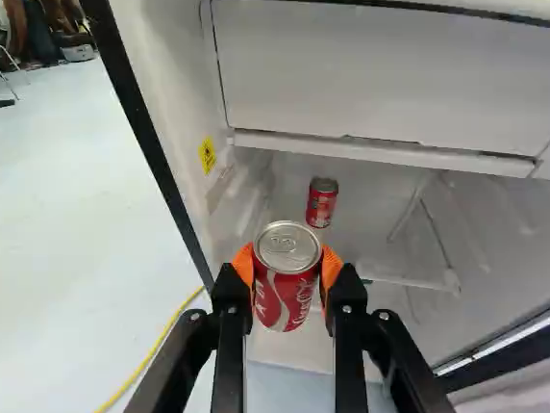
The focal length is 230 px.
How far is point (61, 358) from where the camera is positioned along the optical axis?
2.106 ft

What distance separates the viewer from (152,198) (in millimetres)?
1171

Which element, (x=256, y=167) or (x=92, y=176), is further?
(x=92, y=176)

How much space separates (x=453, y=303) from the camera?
394 mm

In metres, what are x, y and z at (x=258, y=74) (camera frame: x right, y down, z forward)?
(-0.015, -0.123, 0.223)

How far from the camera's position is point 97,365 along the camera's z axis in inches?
24.78

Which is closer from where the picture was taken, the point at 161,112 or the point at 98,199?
the point at 161,112

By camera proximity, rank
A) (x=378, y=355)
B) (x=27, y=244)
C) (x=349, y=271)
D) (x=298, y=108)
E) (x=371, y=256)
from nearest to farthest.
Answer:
(x=378, y=355) < (x=349, y=271) < (x=298, y=108) < (x=371, y=256) < (x=27, y=244)

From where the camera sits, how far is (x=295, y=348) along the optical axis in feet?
2.156

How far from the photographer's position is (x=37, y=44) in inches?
116.13

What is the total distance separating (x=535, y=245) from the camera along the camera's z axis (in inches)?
10.22

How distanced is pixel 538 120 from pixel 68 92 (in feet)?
10.964

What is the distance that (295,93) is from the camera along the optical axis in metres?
0.228

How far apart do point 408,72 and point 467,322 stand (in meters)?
0.403

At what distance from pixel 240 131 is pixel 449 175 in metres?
0.442

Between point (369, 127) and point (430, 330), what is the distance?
1.522 feet

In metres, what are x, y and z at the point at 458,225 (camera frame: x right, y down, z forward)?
(0.347, 0.037, 0.412)

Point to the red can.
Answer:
(285, 303)
